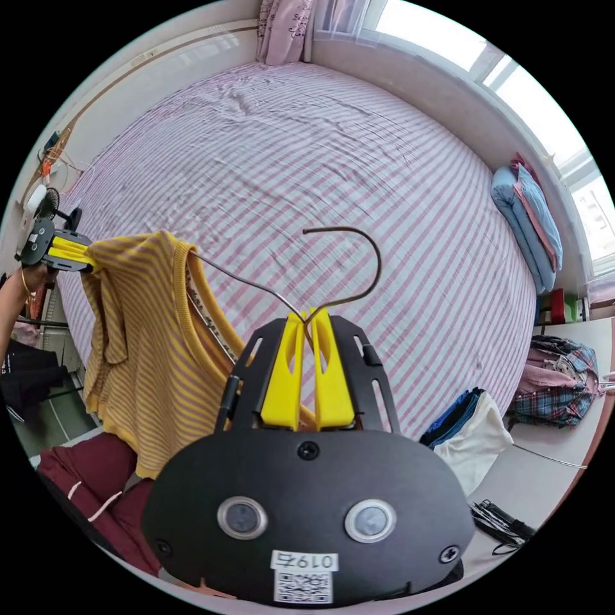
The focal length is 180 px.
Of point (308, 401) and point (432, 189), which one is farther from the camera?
point (432, 189)

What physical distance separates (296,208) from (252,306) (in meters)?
0.228

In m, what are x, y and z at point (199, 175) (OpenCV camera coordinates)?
(-0.297, -0.369, 0.350)

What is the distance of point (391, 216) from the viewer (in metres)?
0.363

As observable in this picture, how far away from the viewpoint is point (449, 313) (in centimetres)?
35.7

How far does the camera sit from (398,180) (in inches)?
14.79

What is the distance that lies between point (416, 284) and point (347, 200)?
0.801ft

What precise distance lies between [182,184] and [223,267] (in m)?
0.312

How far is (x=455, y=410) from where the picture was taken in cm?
31.9

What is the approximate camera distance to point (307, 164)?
1.197ft

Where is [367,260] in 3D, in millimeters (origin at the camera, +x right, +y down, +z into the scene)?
(120, -104, 349)

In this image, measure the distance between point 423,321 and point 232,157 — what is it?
0.642m

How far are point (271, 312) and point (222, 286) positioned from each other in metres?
0.110

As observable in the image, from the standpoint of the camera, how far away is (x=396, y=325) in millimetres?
343

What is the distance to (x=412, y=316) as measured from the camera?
34.7 centimetres

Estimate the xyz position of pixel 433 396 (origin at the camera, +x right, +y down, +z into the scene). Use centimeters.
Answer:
(29.6, 20.1, 33.7)

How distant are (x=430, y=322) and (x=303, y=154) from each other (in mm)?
523

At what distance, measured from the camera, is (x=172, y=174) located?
345mm

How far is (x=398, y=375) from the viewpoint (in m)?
0.335
